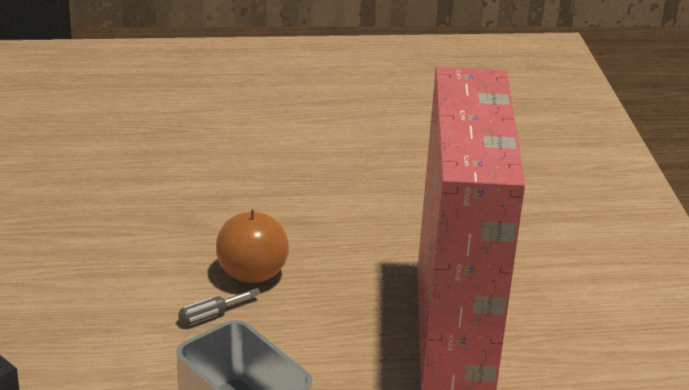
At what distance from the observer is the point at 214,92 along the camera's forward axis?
1491 millimetres

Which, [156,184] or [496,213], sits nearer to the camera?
[496,213]

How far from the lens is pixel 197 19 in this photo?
3686mm

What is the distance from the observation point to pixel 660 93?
11.431 feet

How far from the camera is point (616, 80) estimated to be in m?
3.539

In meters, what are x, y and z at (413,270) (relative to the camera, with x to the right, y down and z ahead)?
(0.063, 0.069, 1.223)

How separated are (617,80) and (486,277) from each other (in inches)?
103.79

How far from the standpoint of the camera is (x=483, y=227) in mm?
980

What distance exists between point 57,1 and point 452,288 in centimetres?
227.2

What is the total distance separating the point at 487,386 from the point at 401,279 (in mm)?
175

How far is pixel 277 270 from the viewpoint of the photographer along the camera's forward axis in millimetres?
1179

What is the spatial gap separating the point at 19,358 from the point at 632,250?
57.6 centimetres

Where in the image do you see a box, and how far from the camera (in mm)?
(468, 229), 982 mm

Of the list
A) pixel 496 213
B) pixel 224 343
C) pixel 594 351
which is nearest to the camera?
pixel 496 213

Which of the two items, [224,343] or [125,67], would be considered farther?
[125,67]

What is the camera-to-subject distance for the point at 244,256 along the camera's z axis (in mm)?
1159

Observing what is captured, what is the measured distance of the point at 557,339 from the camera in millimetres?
1147

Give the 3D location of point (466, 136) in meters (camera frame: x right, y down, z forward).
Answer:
(0.094, -0.045, 1.014)
